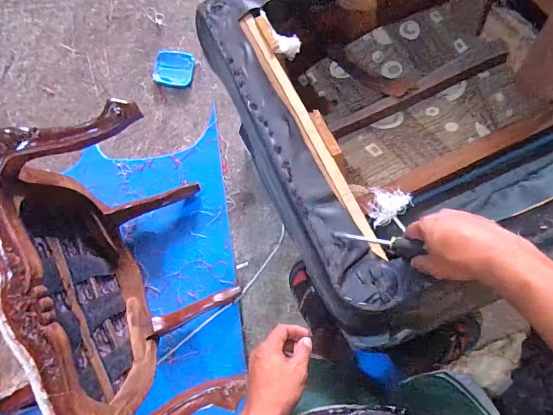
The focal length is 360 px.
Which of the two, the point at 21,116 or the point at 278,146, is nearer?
the point at 278,146

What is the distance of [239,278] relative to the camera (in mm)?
1228

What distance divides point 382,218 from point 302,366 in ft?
1.238

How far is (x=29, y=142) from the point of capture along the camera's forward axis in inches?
27.06

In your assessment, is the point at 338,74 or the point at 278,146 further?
the point at 338,74

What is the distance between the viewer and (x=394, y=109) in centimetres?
79.2

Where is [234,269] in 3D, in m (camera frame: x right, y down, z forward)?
(-0.145, 0.211, 1.234)

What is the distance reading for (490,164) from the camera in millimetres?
781

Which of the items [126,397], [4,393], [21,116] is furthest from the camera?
[21,116]

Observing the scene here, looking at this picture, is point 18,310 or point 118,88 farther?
point 118,88

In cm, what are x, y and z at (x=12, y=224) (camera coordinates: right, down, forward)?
(-51.4, 3.3, 69.9)

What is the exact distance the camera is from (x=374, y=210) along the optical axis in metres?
0.742

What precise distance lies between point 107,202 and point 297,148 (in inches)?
34.77

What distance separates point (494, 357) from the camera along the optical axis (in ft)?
3.650

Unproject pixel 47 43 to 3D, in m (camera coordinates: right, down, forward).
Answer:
(-0.855, -0.612, 1.336)

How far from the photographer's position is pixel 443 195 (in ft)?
2.601

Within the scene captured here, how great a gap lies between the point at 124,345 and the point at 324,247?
816 millimetres

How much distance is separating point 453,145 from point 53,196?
999mm

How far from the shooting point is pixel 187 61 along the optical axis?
1.273 metres

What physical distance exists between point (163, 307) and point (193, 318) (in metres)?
0.114

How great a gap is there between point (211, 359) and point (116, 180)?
694mm

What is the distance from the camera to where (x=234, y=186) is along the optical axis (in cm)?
123.3

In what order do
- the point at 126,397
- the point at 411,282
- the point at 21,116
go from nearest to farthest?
the point at 411,282 < the point at 126,397 < the point at 21,116
